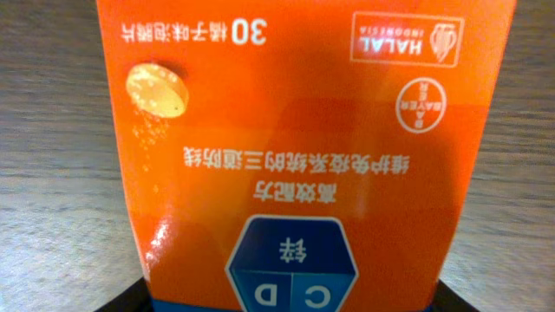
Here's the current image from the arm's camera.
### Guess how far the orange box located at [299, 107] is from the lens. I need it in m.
0.051m.

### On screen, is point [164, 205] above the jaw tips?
Yes.

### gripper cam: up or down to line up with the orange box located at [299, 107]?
Up.

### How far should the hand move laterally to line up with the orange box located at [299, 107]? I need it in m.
Right by 0.005m.

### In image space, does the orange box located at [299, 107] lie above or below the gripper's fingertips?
Above.

